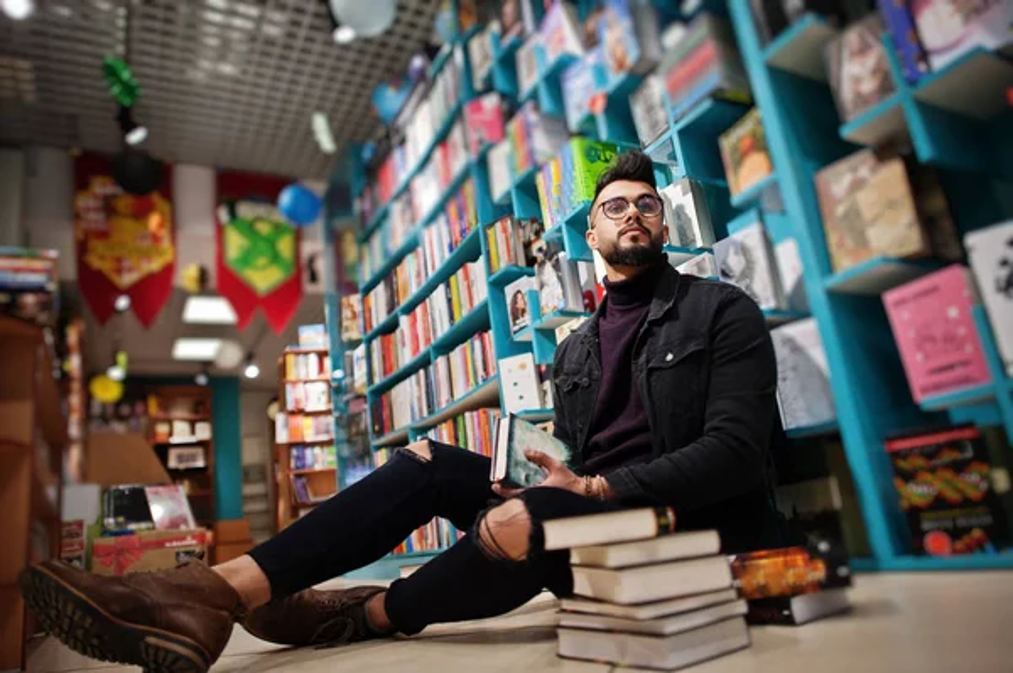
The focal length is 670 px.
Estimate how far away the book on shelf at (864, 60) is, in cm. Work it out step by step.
Endpoints: (850, 25), (867, 109)
Real span ~ 16.6 cm
Span in pixels = sqrt((867 - 850)**2 + (109 - 25)**2) = 86 px
Distance from the camera = focal length * real span / span in pixels = 670 * 16.6 / 86 = 129.3 cm
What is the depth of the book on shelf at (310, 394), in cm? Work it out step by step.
Endpoints: (284, 397), (330, 396)
Real span ~ 19.3 cm
Span in pixels = sqrt((330 - 284)**2 + (397 - 396)**2) = 46 px
Distance from the camera = focal length * real span / span in pixels = 670 * 19.3 / 46 = 281.1 cm
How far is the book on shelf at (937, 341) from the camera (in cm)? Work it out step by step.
Endpoints: (924, 275), (955, 391)
Real span ~ 19.9 cm
Span in pixels = sqrt((955 - 924)**2 + (391 - 275)**2) = 120 px
Distance from the camera = focal length * real span / span in pixels = 670 * 19.9 / 120 = 111.1 cm
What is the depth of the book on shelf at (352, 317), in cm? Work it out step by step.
Endpoints: (350, 293), (351, 341)
Real span ~ 22.5 cm
Span in pixels = sqrt((351 - 350)**2 + (341 - 293)**2) = 48 px
Distance from the camera = focal length * real span / span in pixels = 670 * 22.5 / 48 = 314.1 cm
